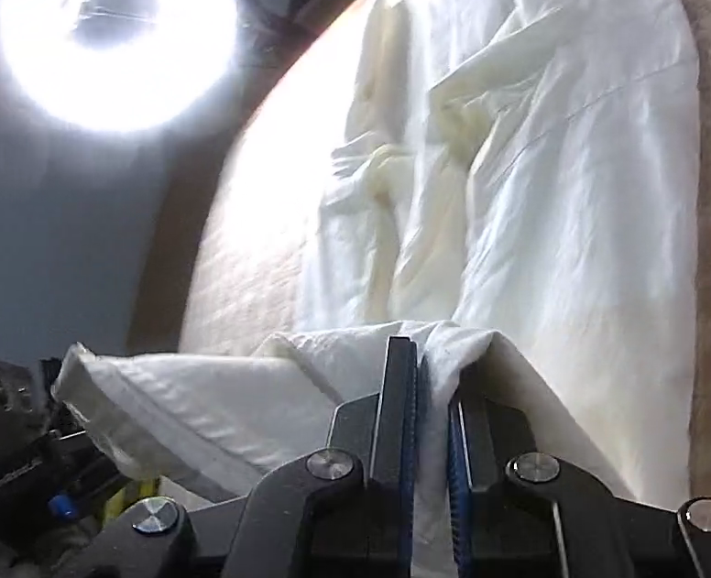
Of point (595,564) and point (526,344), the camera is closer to point (595,564).
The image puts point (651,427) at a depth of 14.4cm.
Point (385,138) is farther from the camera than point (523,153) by 11.4cm.
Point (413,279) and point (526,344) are 7.6cm apart.
